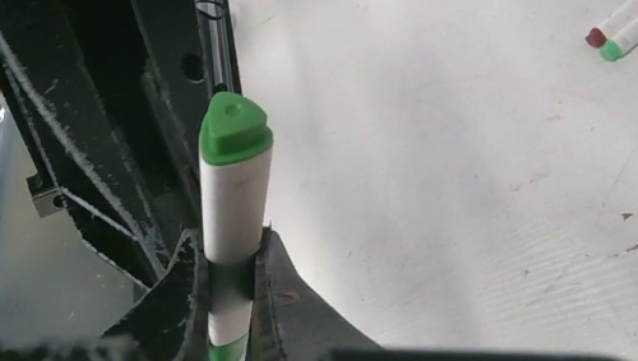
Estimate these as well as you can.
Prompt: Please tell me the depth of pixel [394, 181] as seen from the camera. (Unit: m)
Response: 0.414

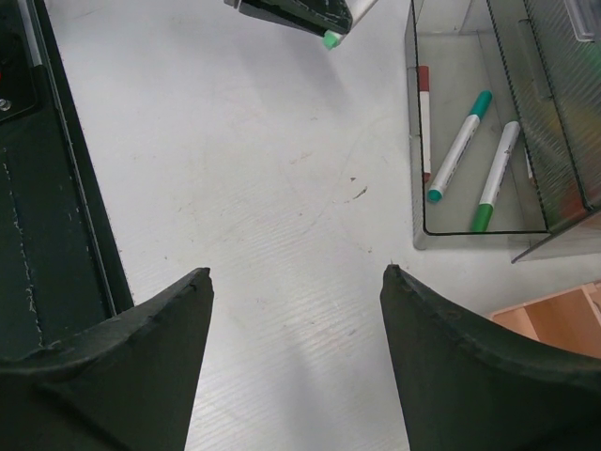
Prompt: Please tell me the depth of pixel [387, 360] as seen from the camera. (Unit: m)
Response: 0.333

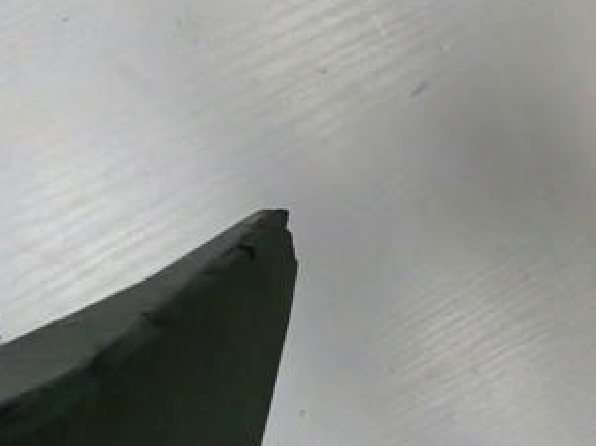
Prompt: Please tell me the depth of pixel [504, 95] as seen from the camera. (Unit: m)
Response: 0.304

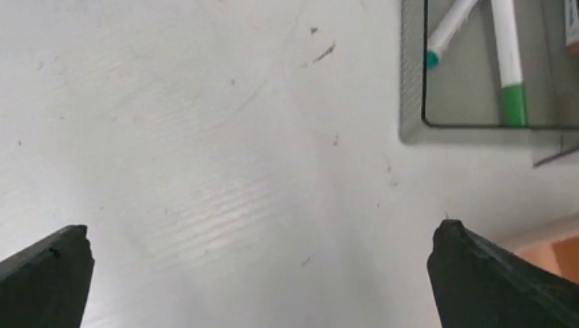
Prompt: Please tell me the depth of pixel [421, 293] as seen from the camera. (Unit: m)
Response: 0.337

